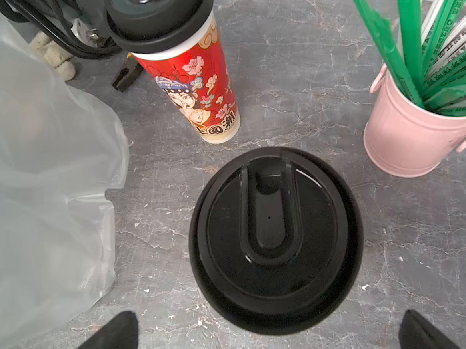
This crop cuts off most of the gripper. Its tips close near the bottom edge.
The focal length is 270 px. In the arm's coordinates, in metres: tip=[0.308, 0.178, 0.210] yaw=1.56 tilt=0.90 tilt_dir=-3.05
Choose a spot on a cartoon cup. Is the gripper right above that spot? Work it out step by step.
Cartoon cup: pixel (161, 22)
Going straight down, the gripper lands at: (278, 329)
Offset right in the image ≈ -0.084 m
Offset up in the image ≈ 0.185 m
Image right, in the arm's axes = (cos(yaw), sin(yaw)) = (cos(1.56), sin(1.56)) = (0.011, 1.000)
Image up, in the arm's axes = (-sin(yaw), cos(yaw)) = (-1.000, 0.011)
Move = offset right × image right + offset up × image up = -0.084 × (0.011, 1.000) + 0.185 × (-1.000, 0.011) = (-0.186, -0.082) m
New position = tip + move = (0.308, 0.178) + (-0.186, -0.082) = (0.122, 0.096) m
Distance to move = √((-0.186)² + (-0.082)²) = 0.203 m
Lined up (within 0.02 m)? 0.203 ≥ 0.02, so no
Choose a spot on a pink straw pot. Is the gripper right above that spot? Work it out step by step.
Pink straw pot: pixel (409, 136)
Going straight down, the gripper lands at: (278, 329)
Offset right in the image ≈ 0.112 m
Offset up in the image ≈ 0.144 m
Image right, in the arm's axes = (cos(yaw), sin(yaw)) = (cos(1.56), sin(1.56)) = (0.011, 1.000)
Image up, in the arm's axes = (-sin(yaw), cos(yaw)) = (-1.000, 0.011)
Move = offset right × image right + offset up × image up = 0.112 × (0.011, 1.000) + 0.144 × (-1.000, 0.011) = (-0.143, 0.114) m
New position = tip + move = (0.308, 0.178) + (-0.143, 0.114) = (0.165, 0.292) m
Distance to move = √((-0.143)² + 0.114²) = 0.183 m
Lined up (within 0.02 m)? 0.183 ≥ 0.02, so no
